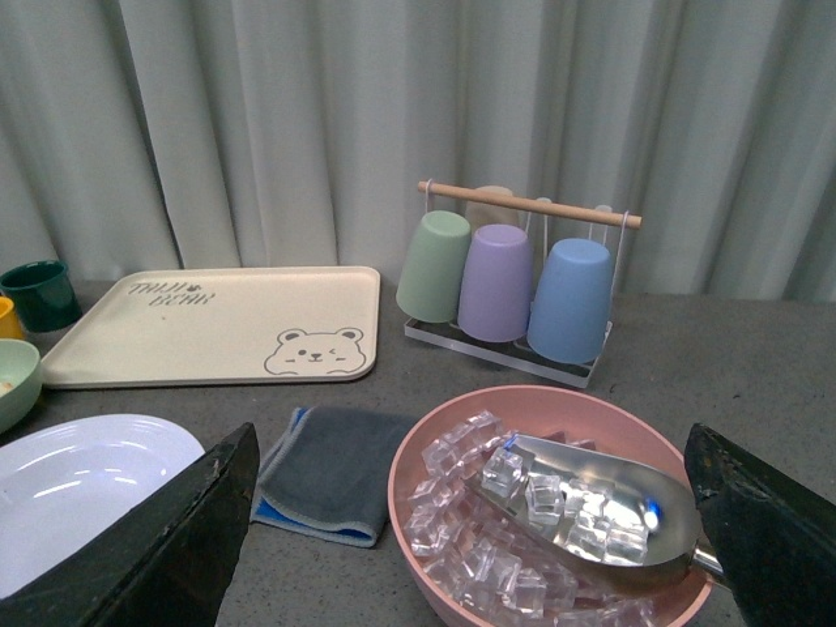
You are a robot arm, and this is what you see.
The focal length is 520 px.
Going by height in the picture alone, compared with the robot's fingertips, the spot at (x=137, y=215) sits higher.
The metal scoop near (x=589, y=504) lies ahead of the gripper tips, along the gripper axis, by 0.15 meters.
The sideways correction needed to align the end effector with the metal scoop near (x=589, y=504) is 0.10 meters to the right.
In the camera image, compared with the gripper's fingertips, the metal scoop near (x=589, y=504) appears lower.
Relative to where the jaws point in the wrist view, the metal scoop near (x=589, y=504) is 0.20 meters down.
